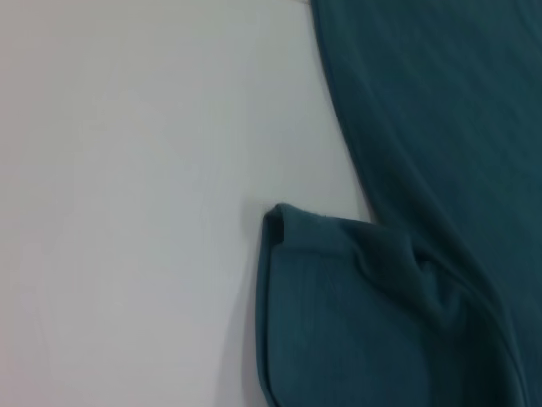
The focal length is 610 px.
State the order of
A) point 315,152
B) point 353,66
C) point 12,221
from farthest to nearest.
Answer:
1. point 353,66
2. point 315,152
3. point 12,221

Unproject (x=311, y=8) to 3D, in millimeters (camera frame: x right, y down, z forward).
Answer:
(22, -104, 331)

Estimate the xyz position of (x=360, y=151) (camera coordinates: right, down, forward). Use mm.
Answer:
(42, -24, 287)

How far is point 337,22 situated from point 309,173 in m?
0.104

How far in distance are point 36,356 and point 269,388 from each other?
7.8cm

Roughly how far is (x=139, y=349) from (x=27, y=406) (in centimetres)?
3.8

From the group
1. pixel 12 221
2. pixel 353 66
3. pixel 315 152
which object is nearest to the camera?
pixel 12 221

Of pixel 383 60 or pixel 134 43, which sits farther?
pixel 383 60

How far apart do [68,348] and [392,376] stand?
4.69 inches

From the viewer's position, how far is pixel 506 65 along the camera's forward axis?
0.375 meters

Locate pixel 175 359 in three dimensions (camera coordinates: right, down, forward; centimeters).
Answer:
(-3.2, 5.2, 20.2)

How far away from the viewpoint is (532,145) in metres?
0.345

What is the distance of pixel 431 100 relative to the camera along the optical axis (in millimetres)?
327

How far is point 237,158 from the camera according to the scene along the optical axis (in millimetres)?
257

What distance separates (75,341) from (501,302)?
162 millimetres

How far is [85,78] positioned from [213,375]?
0.421 feet

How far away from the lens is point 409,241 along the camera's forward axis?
25.0cm

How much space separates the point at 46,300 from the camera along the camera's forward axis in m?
0.194

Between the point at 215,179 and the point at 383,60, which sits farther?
the point at 383,60

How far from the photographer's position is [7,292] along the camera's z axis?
0.625 ft

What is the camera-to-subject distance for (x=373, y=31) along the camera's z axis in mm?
337

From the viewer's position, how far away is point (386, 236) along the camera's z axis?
9.88 inches
